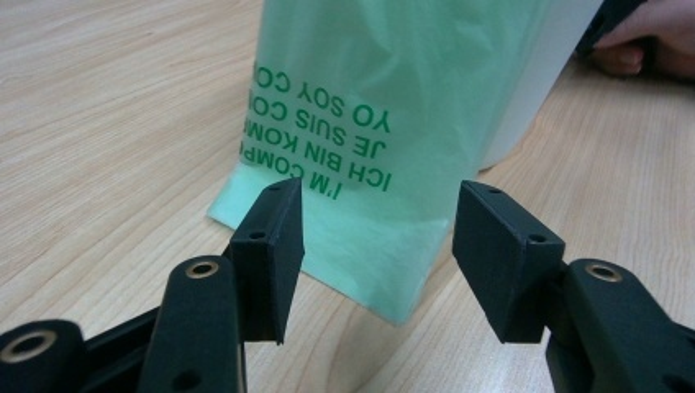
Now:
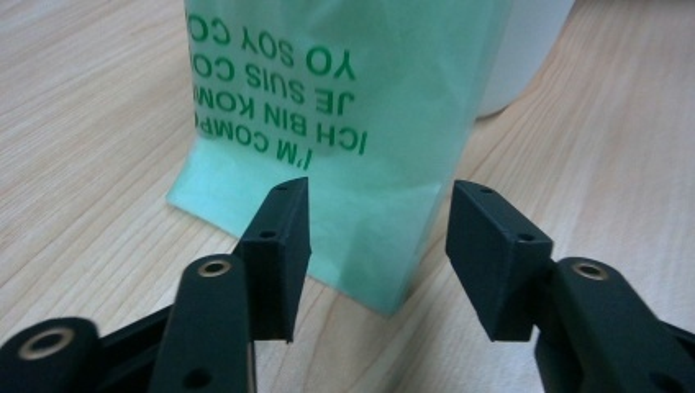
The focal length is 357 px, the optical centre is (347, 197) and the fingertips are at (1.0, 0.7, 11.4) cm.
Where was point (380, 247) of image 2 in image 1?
[394, 268]
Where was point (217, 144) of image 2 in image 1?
[256, 171]
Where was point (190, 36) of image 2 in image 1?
[256, 82]
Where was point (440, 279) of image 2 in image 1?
[440, 298]
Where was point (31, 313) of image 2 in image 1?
[83, 301]
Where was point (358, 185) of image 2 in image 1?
[379, 215]
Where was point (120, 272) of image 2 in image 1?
[164, 272]
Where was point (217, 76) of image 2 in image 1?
[271, 115]
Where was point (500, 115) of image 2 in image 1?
[490, 170]
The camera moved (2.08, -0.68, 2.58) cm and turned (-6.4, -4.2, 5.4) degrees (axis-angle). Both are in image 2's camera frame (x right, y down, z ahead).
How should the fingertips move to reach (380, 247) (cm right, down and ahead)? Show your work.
In image 1: (394, 268)
Lens distortion: small
With the camera's turn undone = (394, 268) rotated by (6.4, 4.2, -5.4) degrees = (425, 222)
Shift in x = 425 − 380 = 45 px
Pixels from centre = 425 − 347 = 78 px
Depth = (focal length × move right − pixels from centre × move ahead) ÷ shift = (357 × 2.08 − 78 × 2.58) ÷ 45 = (742.56 − 201.24) ÷ 45 = 541.32 ÷ 45 = 12.0 cm
Right of the camera = (x − centre x) × depth ÷ focal length = (380 − 347) × 12.0 ÷ 357 = 1.1 cm
Down from the camera = (y − centre y) × depth ÷ focal length = (247 − 197) × 12.0 ÷ 357 = 1.7 cm
Offset = (right, down, depth) − fingertips = (1.1, 1.7, 12.0) − (1.0, 0.7, 11.4) = (0.1, 1.0, 0.6) cm
Between the fingers? maybe
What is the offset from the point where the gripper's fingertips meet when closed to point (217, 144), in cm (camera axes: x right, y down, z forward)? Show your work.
In image 1: (256, 171)
Lens distortion: small
With the camera's turn undone = (256, 171) rotated by (6.4, 4.2, -5.4) degrees = (278, 139)
Shift in x = 278 − 217 = 61 px
Pixels from centre = 278 − 347 = -69 px
Depth = (focal length × move right − pixels from centre × move ahead) ÷ shift = (357 × 2.08 − (-69) × 2.58) ÷ 61 = (742.56 − (-178.02)) ÷ 61 = 920.58 ÷ 61 = 15.1 cm
Right of the camera = (x − centre x) × depth ÷ focal length = (217 − 347) × 15.1 ÷ 357 = -5.5 cm
Down from the camera = (y − centre y) × depth ÷ focal length = (144 − 197) × 15.1 ÷ 357 = -2.2 cm
Offset = (right, down, depth) − fingertips = (-5.5, -2.2, 15.1) − (1.0, 0.7, 11.4) = (-6.5, -2.9, 3.7) cm
Between the fingers? no
